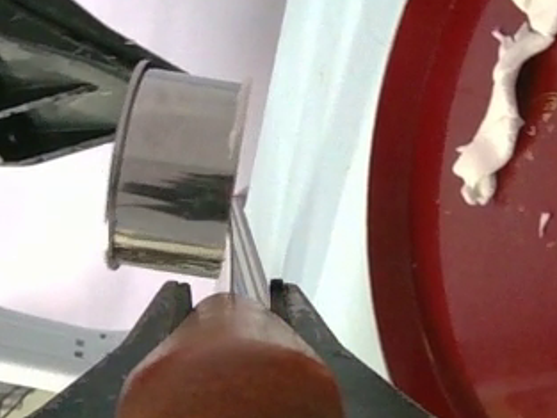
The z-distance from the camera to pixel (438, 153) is 461 millimetres.
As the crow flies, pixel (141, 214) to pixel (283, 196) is 553 millimetres.
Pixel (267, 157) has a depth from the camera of 853 millimetres.
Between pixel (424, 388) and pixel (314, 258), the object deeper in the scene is pixel (314, 258).
